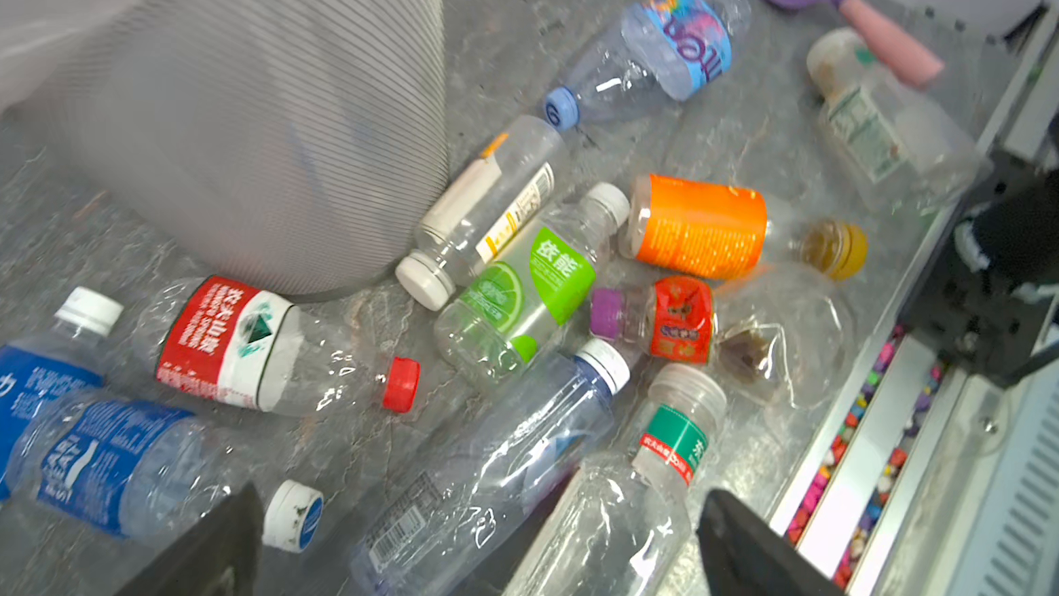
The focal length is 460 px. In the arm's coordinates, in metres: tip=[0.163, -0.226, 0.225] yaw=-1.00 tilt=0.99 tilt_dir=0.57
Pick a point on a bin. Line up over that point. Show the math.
Bin: pixel (259, 107)
Spot straight below the gripper: (462, 539)
Gap right in the picture ≈ -0.079 m
Gap up in the picture ≈ 0.138 m
Picture right, in the arm's axes = (cos(yaw), sin(yaw)) = (cos(-1.00), sin(-1.00)) = (0.540, -0.841)
Picture up, in the arm's axes = (-sin(yaw), cos(yaw)) = (0.841, 0.540)
Move = gap right × picture right + gap up × picture up = -0.079 × (0.540, -0.841) + 0.138 × (0.841, 0.540) = (0.073, 0.141) m
Target = tip + move = (0.163, -0.226) + (0.073, 0.141) = (0.236, -0.085) m
Length of the move = √(0.073² + 0.141²) = 0.159 m
Lined up to begin with (within 0.02 m)? 0.159 ≥ 0.02, so no
